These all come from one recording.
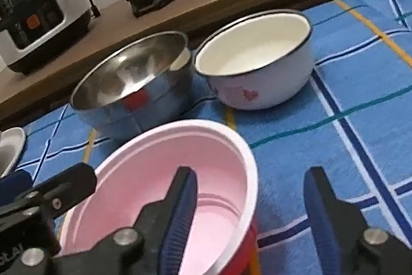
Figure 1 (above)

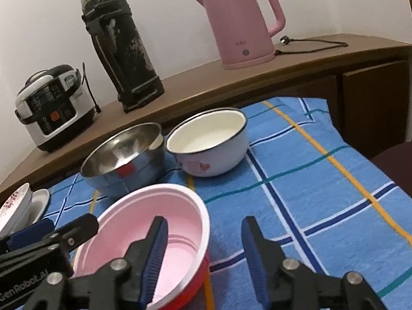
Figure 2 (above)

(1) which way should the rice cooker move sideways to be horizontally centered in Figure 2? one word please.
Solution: Right
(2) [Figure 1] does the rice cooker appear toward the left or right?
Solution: Left
